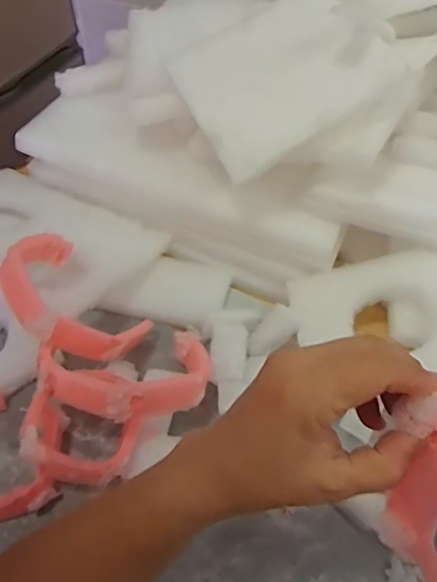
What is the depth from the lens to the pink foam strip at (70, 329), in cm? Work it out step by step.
Edges: (9, 248), (121, 355)
Physical size across the view: about 14.9 cm
Size in pixels = sqrt((121 - 9)^2 + (355 - 248)^2) = 155 px
Focal length: about 540 px
Depth = focal length * physical size / size in pixels = 540 * 14.9 / 155 = 51.9 cm
